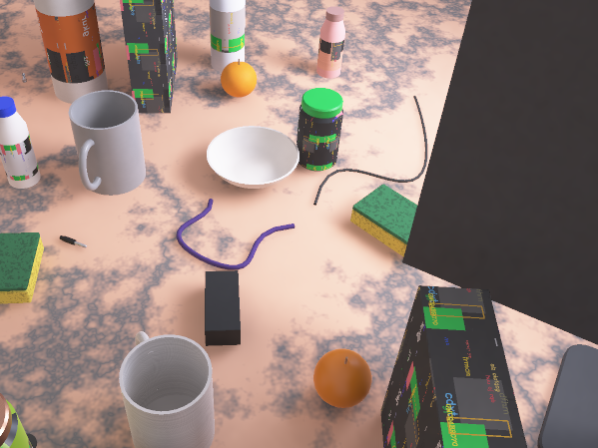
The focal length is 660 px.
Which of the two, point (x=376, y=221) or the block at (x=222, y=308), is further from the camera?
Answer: Probably point (x=376, y=221).
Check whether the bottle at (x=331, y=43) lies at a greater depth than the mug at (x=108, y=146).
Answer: yes
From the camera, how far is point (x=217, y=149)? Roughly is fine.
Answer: About 969 mm.
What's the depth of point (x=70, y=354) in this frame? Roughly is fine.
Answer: 729 mm or so.
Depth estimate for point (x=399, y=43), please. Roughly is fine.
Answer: Depth: 1270 mm.
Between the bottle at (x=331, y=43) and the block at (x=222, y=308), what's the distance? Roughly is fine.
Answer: roughly 565 mm
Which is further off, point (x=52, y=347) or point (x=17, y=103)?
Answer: Point (x=17, y=103), I'd say.
